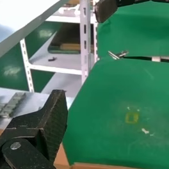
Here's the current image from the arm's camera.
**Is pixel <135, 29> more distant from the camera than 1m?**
yep

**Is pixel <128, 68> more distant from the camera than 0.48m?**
yep

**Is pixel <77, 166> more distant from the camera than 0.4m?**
yep

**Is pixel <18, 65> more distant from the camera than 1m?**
yep

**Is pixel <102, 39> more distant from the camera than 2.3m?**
nope

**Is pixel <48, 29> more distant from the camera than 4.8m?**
nope

